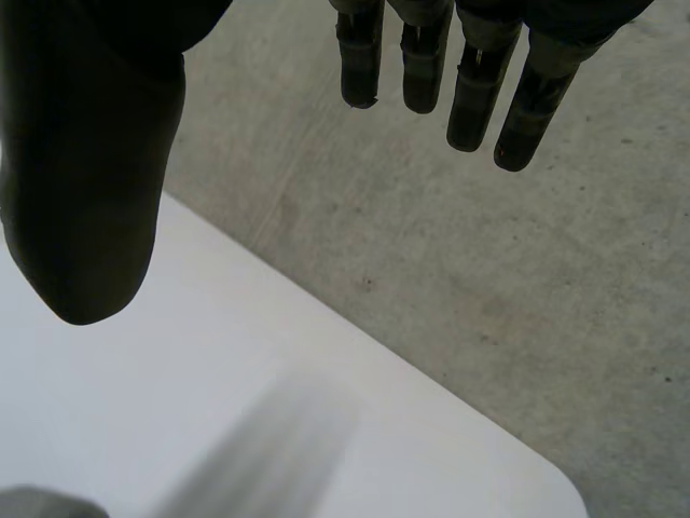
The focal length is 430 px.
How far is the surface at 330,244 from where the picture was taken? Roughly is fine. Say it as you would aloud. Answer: Seventy-one centimetres
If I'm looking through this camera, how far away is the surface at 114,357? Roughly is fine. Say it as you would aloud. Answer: Forty centimetres
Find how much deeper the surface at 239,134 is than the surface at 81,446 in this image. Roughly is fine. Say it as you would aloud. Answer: Forty-one centimetres
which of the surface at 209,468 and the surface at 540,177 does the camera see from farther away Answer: The surface at 540,177
